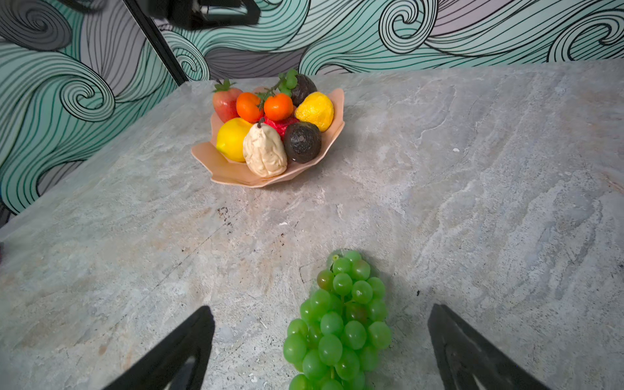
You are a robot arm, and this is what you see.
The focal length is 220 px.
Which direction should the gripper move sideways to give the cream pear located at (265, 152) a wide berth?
right
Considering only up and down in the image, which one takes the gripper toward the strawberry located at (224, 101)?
up
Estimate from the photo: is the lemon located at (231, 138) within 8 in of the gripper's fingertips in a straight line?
no
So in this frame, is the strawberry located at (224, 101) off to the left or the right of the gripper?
left
